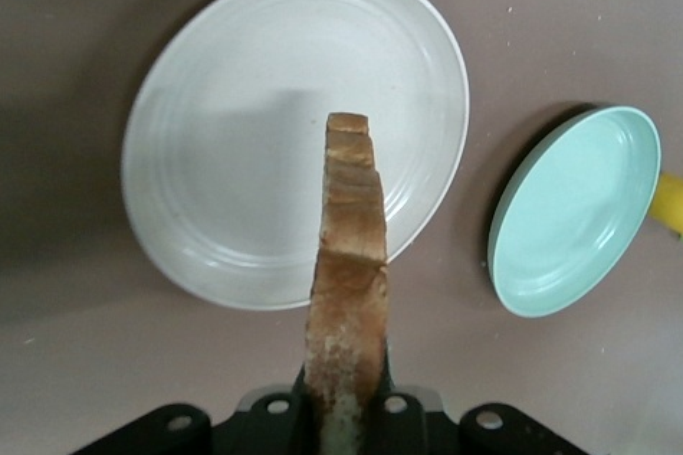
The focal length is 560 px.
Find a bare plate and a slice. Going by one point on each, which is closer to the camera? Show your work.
Bare plate: pixel (252, 133), depth ≈ 29.8 cm
Slice: pixel (350, 262), depth ≈ 13.2 cm
Comparison: 13.2 < 29.8
Answer: slice
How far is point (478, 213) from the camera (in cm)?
44.1
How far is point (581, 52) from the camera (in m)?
0.430
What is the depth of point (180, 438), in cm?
10.5
